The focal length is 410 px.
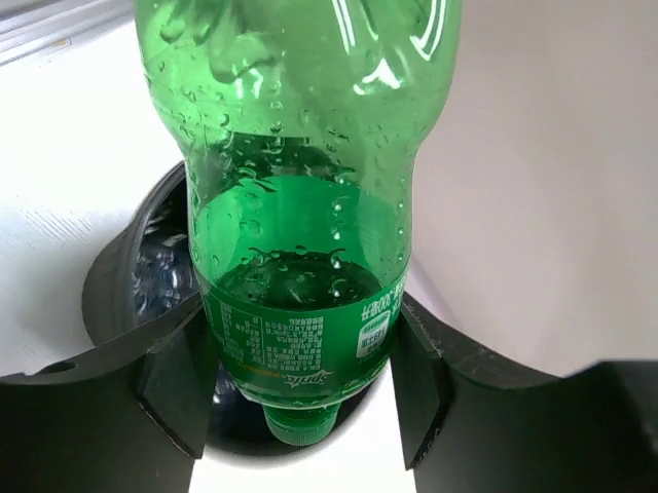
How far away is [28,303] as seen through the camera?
0.412 m

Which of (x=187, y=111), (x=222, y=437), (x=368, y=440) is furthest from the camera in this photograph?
(x=368, y=440)

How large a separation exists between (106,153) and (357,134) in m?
0.487

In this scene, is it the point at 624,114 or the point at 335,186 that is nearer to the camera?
the point at 335,186

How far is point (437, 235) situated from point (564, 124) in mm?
292

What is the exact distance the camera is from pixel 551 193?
1.785ft

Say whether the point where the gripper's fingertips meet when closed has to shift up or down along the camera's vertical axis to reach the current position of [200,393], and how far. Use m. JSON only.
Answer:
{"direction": "down", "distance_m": 0.025}

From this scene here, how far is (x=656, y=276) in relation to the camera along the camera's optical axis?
21.28 inches

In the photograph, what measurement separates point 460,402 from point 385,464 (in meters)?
0.755

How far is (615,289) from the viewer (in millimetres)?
591

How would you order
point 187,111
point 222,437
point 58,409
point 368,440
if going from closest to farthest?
point 58,409 → point 187,111 → point 222,437 → point 368,440

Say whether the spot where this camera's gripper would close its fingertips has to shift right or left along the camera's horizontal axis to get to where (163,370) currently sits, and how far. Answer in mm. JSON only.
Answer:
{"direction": "left", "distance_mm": 30}

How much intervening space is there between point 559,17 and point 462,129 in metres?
0.172

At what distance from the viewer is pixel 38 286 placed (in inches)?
16.48

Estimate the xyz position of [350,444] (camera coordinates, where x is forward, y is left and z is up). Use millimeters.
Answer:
(674, -48, -326)

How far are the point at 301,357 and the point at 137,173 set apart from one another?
473 mm

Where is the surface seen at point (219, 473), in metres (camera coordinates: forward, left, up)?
(0.523, 0.133, -0.293)

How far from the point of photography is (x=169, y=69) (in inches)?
3.03

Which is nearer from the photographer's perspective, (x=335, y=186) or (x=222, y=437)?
(x=335, y=186)

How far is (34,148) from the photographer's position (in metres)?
0.430

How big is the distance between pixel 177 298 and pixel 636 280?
23.91 inches

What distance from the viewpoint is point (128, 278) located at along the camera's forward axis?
0.233 meters

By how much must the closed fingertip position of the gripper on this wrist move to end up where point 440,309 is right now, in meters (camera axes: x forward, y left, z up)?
(0.726, -0.264, -0.112)

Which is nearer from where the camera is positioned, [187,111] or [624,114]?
[187,111]

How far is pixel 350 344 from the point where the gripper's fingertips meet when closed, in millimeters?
50

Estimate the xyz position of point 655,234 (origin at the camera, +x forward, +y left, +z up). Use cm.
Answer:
(50.2, -42.1, 2.0)

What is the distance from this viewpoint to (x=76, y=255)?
0.444 metres
